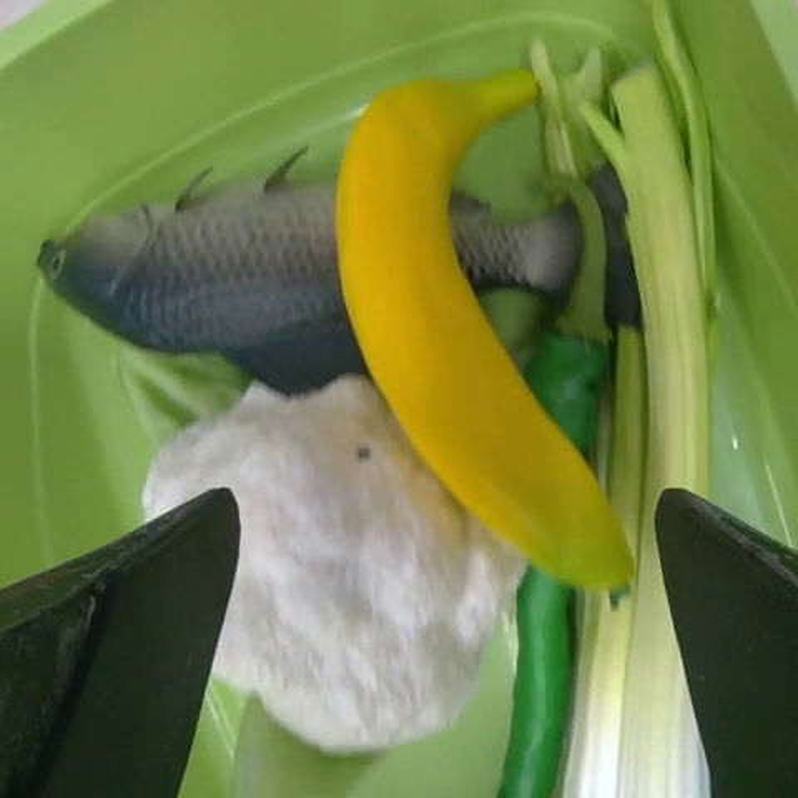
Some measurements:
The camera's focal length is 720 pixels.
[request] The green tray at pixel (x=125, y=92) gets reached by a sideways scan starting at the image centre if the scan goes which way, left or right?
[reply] Left
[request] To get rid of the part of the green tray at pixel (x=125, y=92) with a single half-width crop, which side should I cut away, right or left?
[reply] Left
